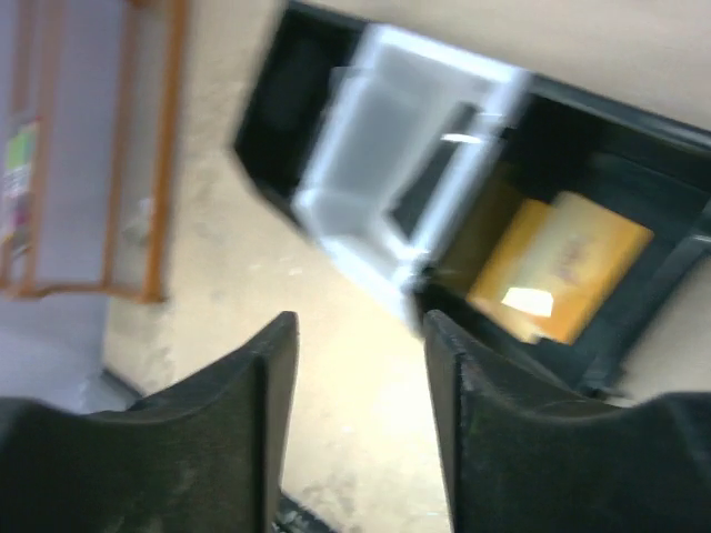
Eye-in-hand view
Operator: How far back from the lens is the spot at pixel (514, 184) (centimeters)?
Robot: 28.1 cm
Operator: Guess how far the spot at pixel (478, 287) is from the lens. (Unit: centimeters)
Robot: 32.1 cm
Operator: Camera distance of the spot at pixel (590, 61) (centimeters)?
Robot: 28.3 cm
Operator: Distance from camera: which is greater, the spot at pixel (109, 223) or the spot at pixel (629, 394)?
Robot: The spot at pixel (109, 223)
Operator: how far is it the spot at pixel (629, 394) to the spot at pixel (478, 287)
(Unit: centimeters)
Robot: 11.6 cm
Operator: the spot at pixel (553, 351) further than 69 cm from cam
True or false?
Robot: False
